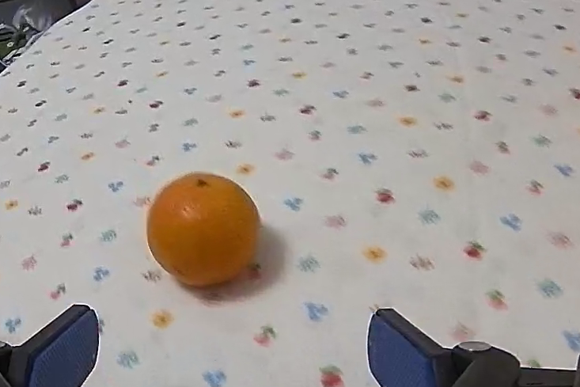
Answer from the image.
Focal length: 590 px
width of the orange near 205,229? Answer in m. Somewhere near 0.041 m.
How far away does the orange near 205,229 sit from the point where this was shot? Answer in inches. I'd estimate 7.7 in.
